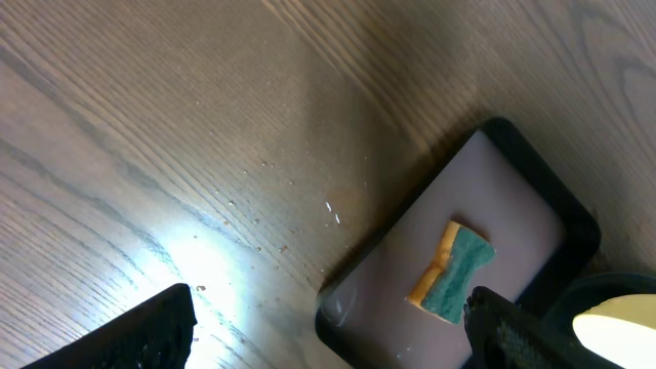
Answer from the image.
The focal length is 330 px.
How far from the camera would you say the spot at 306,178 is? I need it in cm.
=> 32 centimetres.
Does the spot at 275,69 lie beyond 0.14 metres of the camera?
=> Yes.
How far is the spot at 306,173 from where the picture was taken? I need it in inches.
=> 13 inches.
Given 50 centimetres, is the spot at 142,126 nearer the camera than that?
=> Yes.
